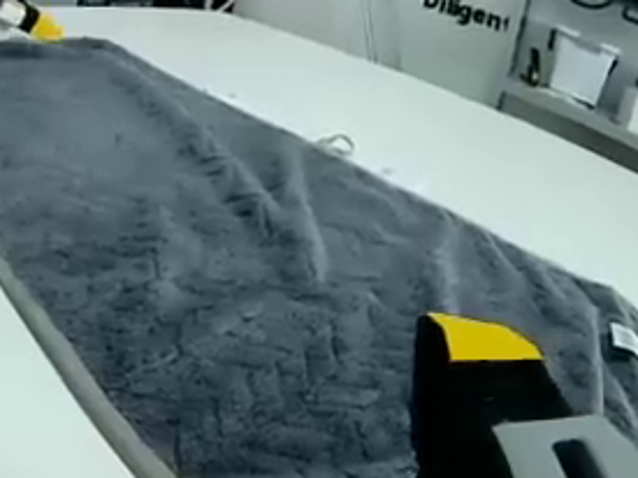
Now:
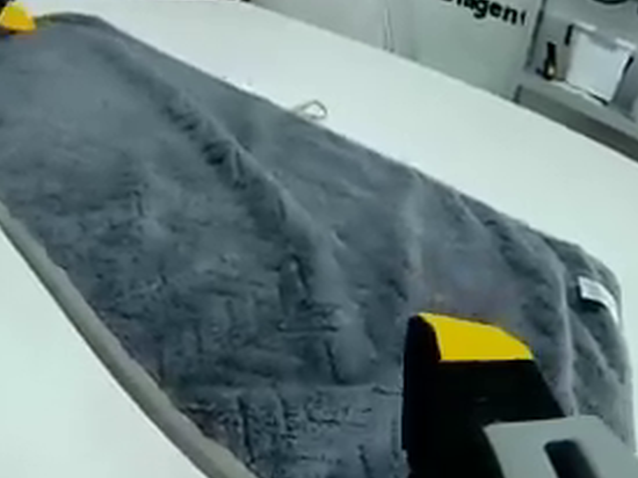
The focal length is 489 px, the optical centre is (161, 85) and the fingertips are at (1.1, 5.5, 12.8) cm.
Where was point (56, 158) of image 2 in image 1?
[65, 207]
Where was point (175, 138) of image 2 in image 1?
[195, 182]
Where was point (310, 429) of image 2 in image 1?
out of view
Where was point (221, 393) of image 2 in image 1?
out of view
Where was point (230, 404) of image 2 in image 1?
out of view
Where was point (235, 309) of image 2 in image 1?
[258, 382]
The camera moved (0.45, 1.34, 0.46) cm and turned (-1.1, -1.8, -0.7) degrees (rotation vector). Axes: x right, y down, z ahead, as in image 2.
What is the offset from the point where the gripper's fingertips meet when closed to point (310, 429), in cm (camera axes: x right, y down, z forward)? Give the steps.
Same point in image 1: out of view, so can't triangulate
Depth by eye ≈ 14.6 cm
Right of the camera ≈ 5.7 cm
Down from the camera ≈ 13.1 cm
Offset = (right, down, depth) - fingertips = (5.7, 13.1, 14.6) - (1.1, 5.5, 12.8) = (4.6, 7.6, 1.8) cm
Between the fingers? no
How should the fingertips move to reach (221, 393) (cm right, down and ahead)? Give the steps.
Same point in image 1: out of view, so can't triangulate
Depth by eye ≈ 16.4 cm
Right of the camera ≈ 2.4 cm
Down from the camera ≈ 12.1 cm
Offset = (right, down, depth) - fingertips = (2.4, 12.1, 16.4) - (1.1, 5.5, 12.8) = (1.3, 6.6, 3.6) cm
Between the fingers? no
